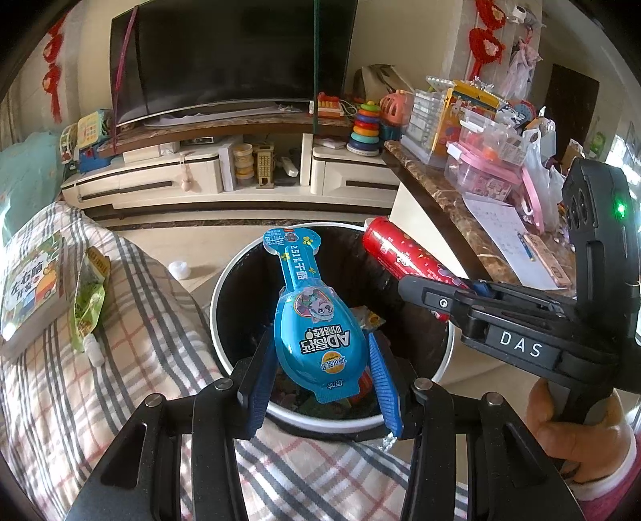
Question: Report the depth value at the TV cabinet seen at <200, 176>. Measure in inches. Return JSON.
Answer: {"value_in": 36.1}

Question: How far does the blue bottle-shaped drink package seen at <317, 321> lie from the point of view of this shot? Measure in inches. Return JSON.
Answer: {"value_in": 4.3}

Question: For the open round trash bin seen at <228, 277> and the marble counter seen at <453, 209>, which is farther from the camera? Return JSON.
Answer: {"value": "marble counter"}

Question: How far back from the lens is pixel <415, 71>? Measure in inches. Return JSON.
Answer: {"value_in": 35.1}

